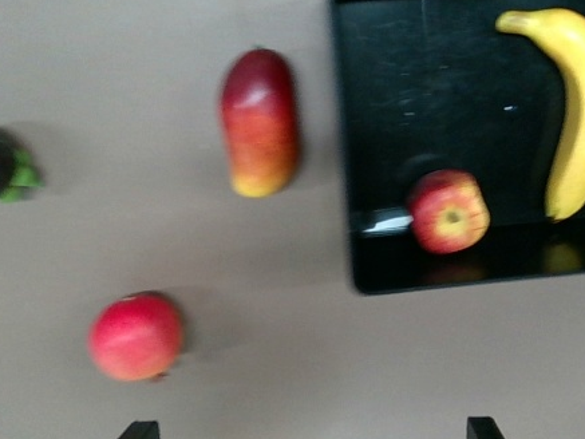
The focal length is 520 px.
Which side edge, left or right, would the banana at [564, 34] leave the frame through if it took the longest horizontal path out? Format: JSON
Answer:
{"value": "left"}
Suppose the camera faces due south. Is the banana on the east or west side of the oblong red mango-like fruit at [257, 98]? Format: JSON
Answer:
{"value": "west"}
After spinning the image half a turn, is the apple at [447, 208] on the left-hand side? Format: JSON
Answer:
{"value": "yes"}
If you numbered the oblong red mango-like fruit at [257, 98] and the apple from right to left, which would get number 1: the apple or the oblong red mango-like fruit at [257, 98]? Format: JSON
Answer:
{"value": "the apple"}
